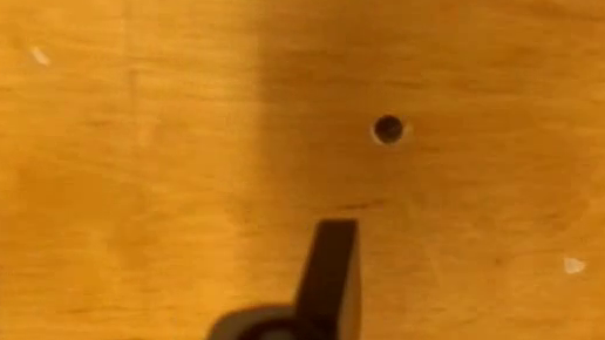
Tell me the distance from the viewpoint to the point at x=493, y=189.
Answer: 27.7 cm.
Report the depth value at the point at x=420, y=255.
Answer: 28.5 cm.
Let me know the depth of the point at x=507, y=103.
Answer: 27.1 cm.
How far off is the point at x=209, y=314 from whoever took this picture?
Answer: 30.0 cm.
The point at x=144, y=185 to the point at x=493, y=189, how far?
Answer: 11.4 cm.
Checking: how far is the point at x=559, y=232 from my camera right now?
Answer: 27.7 cm.
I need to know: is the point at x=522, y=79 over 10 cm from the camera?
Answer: Yes.
